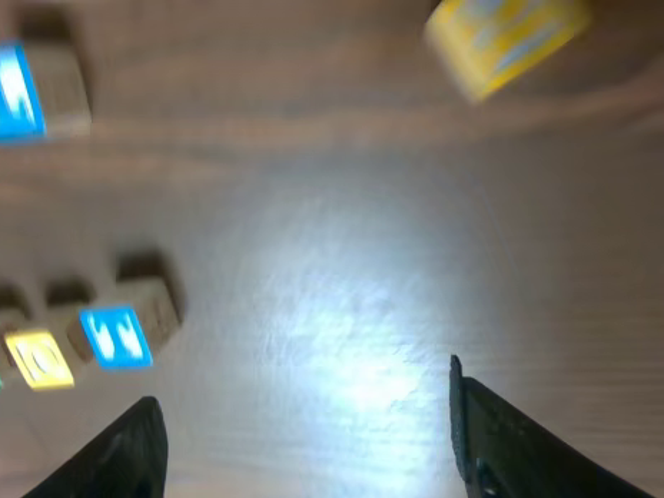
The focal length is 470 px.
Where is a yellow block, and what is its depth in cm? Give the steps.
Location: (33, 348)
Edge pixels: (26, 332), (54, 389)
Size in pixels = √((54 - 26)² + (389 - 332)²) = 64 px
Actual size ≈ 3.2 cm
Depth = focal length × actual size / size in pixels = 470 × 3.2 / 64 = 23.5 cm
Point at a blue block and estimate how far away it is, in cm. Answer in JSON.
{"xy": [113, 329], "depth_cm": 20.8}
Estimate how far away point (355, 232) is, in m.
0.199
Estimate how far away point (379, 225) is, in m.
0.195
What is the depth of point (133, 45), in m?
0.190
